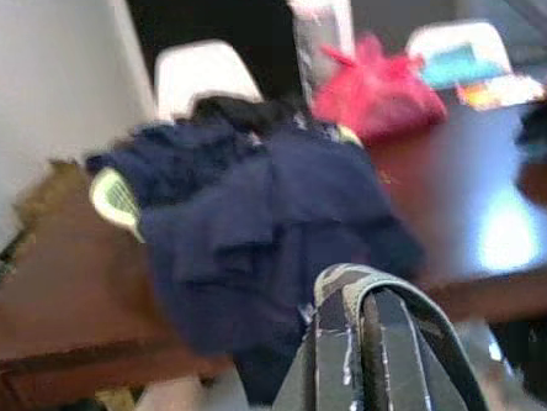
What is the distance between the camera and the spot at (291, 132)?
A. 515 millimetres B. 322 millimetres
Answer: A
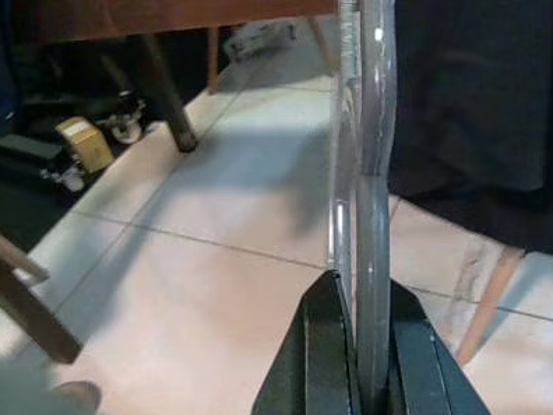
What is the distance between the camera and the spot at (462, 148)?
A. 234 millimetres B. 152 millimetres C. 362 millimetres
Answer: C
